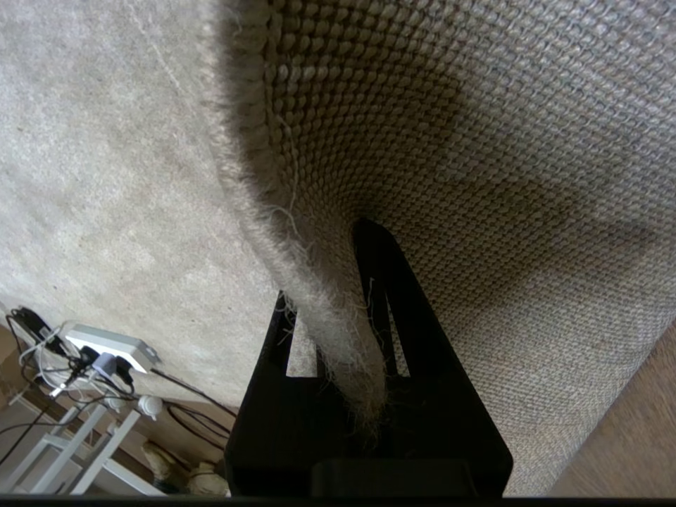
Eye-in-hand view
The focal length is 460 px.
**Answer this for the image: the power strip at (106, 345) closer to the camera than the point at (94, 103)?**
nope

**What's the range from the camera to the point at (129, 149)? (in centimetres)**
37.8 centimetres

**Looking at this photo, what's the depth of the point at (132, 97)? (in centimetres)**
33.1 centimetres

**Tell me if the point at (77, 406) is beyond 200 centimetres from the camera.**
nope

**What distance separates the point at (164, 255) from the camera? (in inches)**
19.2 inches

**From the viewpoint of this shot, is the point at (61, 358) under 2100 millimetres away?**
yep

